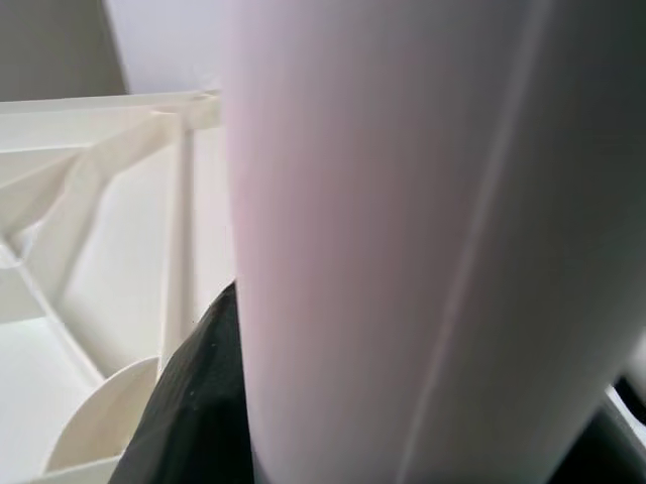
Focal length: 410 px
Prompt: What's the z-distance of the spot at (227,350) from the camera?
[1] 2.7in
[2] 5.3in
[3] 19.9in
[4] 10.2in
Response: [1]

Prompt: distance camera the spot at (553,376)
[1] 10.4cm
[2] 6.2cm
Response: [2]

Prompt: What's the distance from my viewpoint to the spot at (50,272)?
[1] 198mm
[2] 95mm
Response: [1]

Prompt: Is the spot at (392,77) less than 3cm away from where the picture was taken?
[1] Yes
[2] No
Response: [2]

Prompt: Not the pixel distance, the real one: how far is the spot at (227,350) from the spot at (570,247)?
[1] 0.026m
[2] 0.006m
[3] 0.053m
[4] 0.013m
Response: [3]

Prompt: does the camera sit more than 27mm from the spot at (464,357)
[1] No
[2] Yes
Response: [2]

